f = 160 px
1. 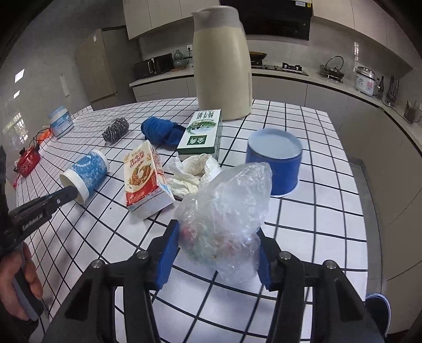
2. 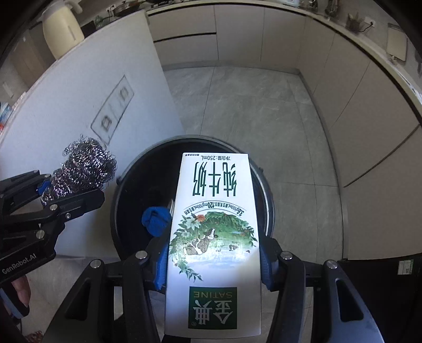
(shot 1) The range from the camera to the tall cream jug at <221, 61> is 0.240 m.
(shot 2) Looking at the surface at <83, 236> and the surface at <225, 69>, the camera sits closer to the surface at <83, 236>.
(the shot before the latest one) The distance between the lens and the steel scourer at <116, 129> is 0.329 m.
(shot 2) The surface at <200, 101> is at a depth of 1.200 m.
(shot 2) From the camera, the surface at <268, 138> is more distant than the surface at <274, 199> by 0.151 m.
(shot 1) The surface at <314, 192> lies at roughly 0.180 m from the camera.
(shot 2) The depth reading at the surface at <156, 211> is 0.299 m.
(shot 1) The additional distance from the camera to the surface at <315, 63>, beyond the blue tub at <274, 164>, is 1.014 m.
